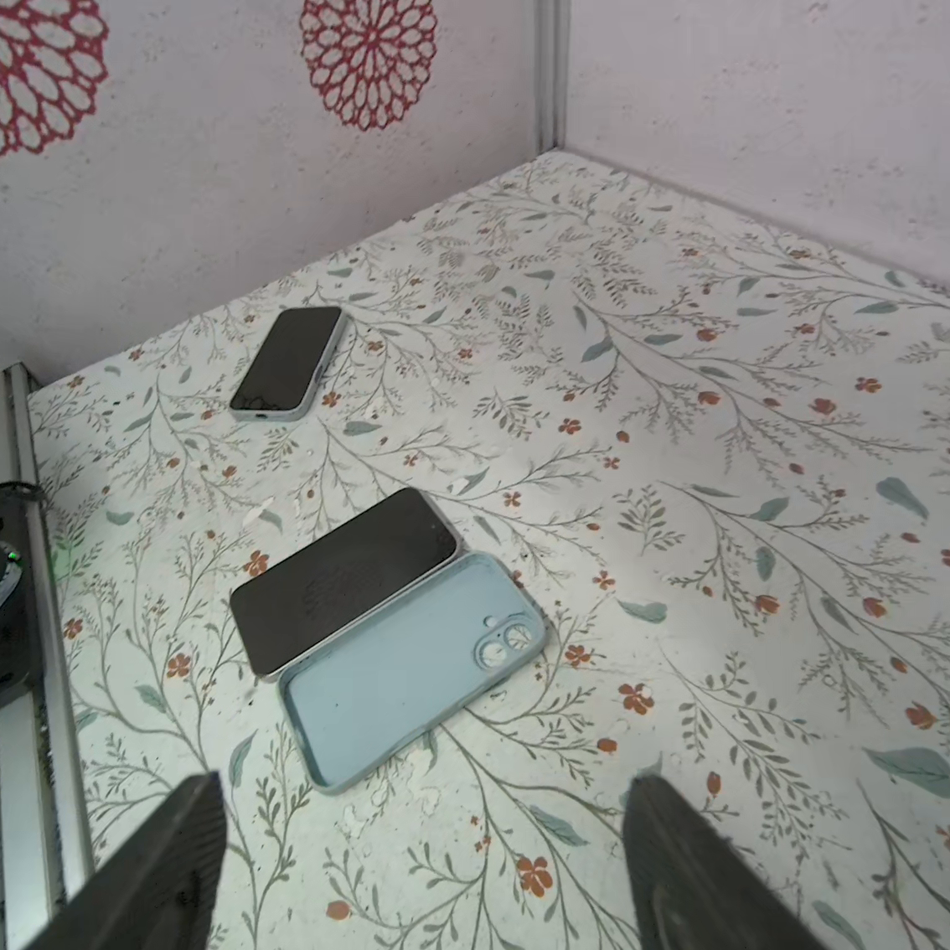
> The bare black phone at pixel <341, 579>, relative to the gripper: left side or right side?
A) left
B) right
A
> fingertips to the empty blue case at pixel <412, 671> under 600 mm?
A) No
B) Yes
B
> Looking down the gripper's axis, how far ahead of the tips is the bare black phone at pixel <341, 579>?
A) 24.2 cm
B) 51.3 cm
A
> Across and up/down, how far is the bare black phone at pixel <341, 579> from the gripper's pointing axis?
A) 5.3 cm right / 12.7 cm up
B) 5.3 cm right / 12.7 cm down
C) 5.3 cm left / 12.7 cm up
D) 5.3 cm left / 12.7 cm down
D
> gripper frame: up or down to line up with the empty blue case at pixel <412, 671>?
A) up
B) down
B
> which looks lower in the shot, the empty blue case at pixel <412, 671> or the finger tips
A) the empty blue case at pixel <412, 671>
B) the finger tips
B
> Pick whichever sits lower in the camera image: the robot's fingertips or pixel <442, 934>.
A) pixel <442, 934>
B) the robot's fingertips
A
